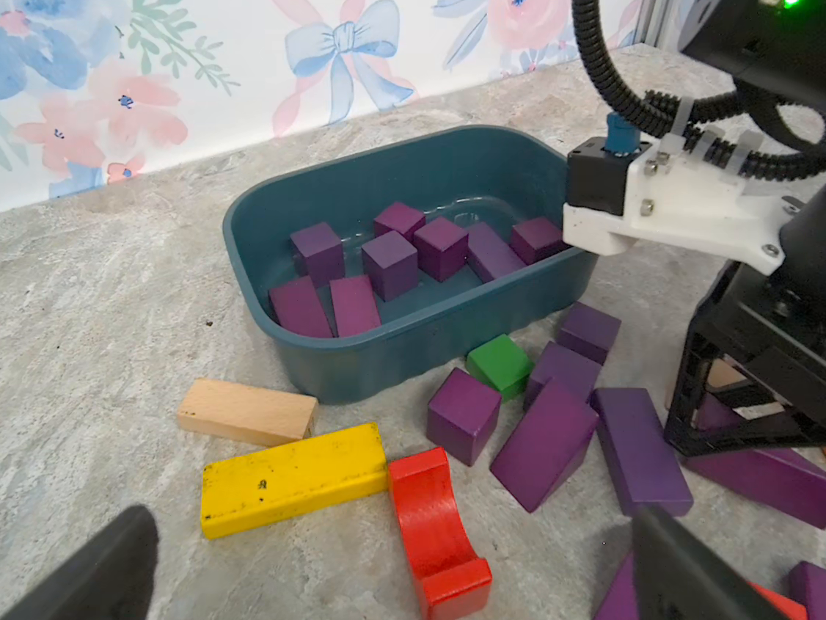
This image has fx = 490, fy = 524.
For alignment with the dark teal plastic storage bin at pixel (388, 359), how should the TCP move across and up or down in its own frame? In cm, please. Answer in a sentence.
The gripper should go 0.4 centimeters to the left and 8.4 centimeters down.

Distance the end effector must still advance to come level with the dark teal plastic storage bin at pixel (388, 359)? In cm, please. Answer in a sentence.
The approach depth from the fingertips to the dark teal plastic storage bin at pixel (388, 359) is about 14.7 centimeters.

